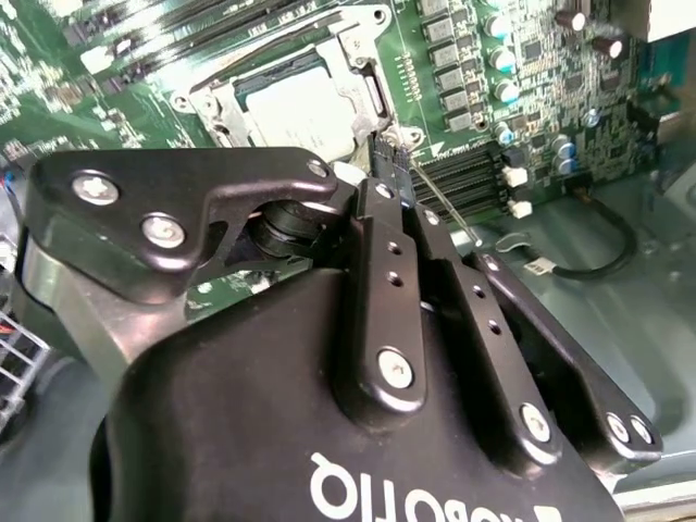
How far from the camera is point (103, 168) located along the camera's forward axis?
0.077m

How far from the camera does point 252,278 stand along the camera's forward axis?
25.7 centimetres

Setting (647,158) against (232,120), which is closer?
(232,120)

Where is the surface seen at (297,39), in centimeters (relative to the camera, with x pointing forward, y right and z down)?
(17.9, -2.0, -9.2)

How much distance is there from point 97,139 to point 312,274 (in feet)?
0.561

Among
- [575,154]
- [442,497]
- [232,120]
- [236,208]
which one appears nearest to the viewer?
[442,497]

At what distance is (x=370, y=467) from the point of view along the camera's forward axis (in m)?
0.062

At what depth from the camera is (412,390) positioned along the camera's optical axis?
0.068 m

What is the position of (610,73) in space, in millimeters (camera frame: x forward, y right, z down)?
(193, 120, -84)

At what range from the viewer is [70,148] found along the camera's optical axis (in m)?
0.207

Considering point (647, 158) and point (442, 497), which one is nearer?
point (442, 497)

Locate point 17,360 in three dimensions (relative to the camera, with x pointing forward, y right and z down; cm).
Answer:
(24.9, -19.2, 5.9)

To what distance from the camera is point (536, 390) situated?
82mm

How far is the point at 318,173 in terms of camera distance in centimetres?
12.0

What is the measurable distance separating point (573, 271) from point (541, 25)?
10.8cm

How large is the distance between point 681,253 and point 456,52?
125 millimetres

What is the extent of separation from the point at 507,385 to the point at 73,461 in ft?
0.794

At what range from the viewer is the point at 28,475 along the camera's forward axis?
0.229 m

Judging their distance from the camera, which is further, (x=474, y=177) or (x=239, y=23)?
(x=474, y=177)

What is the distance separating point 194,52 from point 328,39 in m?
0.057

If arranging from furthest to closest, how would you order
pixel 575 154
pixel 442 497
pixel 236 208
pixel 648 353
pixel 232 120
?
pixel 575 154 > pixel 232 120 > pixel 648 353 > pixel 236 208 > pixel 442 497

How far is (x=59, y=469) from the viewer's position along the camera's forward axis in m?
0.225

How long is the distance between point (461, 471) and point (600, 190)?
0.211m
